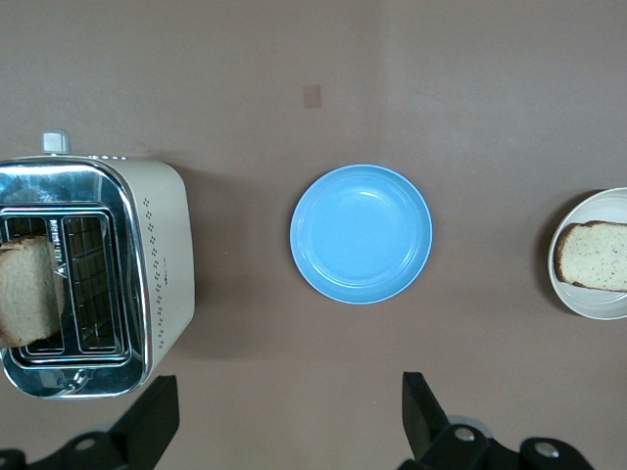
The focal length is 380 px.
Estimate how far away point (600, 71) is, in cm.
51.9
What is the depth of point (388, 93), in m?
0.517
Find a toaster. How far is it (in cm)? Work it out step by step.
Location: (112, 214)
Edges: (96, 156), (96, 397)
Size in the image = 397 - 156 = 241 px
True size ≈ 24.9 cm
Depth = focal length · true size / size in the image = 380 · 24.9 / 241 = 39.3 cm
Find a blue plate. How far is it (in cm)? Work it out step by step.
Location: (360, 230)
Edges: (290, 234), (431, 234)
Size in the image = 431 - 290 = 141 px
True size ≈ 19.8 cm
Depth = focal length · true size / size in the image = 380 · 19.8 / 141 = 53.4 cm
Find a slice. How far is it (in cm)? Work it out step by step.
Location: (591, 249)
Edges: (590, 221), (590, 288)
Size in the image = 288 - 221 = 67 px
True size ≈ 10.0 cm
Depth = focal length · true size / size in the image = 380 · 10.0 / 67 = 56.7 cm
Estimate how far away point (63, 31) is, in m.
0.490
